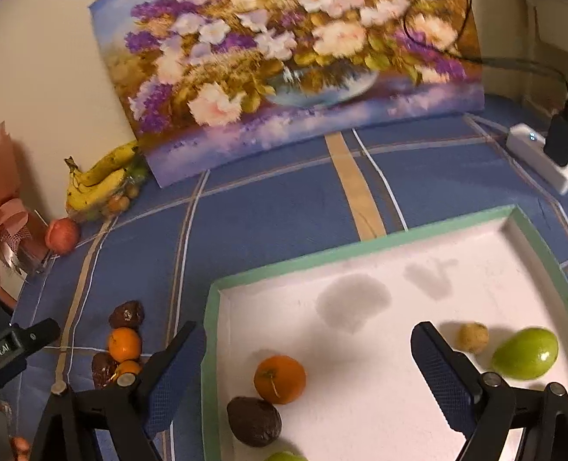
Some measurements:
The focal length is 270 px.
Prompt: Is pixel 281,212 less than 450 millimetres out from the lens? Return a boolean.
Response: True

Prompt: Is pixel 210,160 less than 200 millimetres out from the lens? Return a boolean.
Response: False

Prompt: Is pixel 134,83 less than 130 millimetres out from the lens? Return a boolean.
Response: False

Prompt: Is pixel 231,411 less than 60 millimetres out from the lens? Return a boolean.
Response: False

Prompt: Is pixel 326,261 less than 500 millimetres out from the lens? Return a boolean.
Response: True

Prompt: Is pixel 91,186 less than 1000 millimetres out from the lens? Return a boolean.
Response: True

